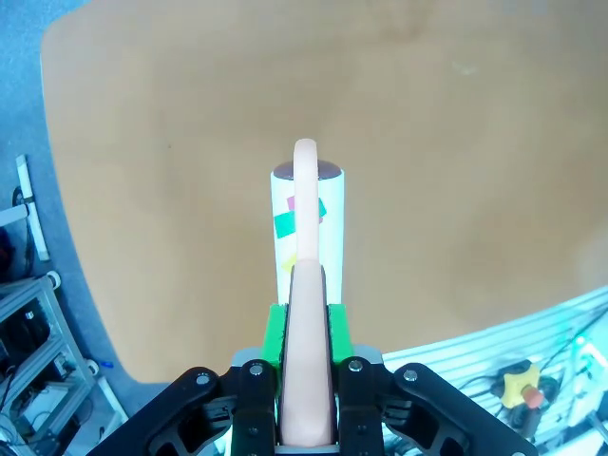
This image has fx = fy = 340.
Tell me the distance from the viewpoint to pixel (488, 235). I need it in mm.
429

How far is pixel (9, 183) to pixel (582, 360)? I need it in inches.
86.7

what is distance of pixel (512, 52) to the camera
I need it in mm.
362

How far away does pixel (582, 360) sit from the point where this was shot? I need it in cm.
56.8

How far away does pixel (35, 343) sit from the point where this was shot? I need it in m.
1.154

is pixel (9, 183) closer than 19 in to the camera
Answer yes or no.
no

